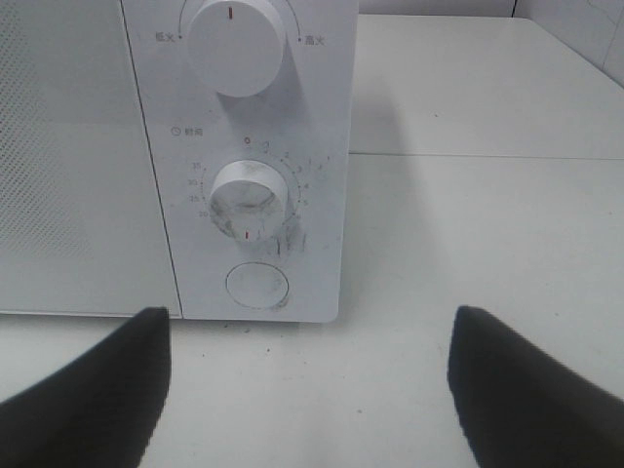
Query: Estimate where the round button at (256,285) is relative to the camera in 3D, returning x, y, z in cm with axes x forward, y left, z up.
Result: [27.7, 3.2, -4.0]
